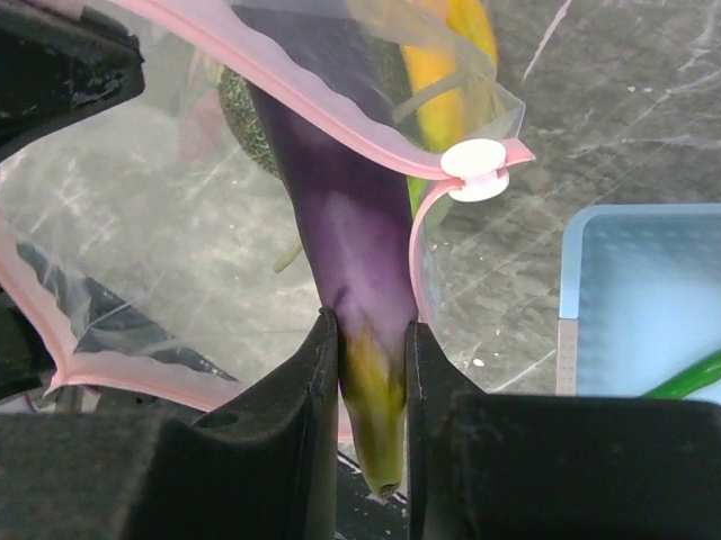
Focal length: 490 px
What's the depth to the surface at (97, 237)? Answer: About 18.3 inches from the camera.
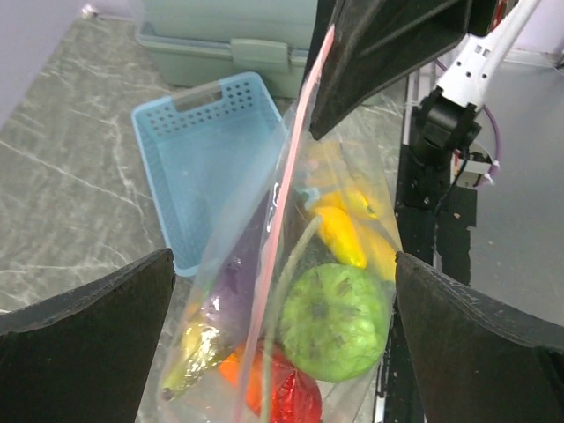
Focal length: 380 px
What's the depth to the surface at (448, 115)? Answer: About 19.2 inches from the camera.
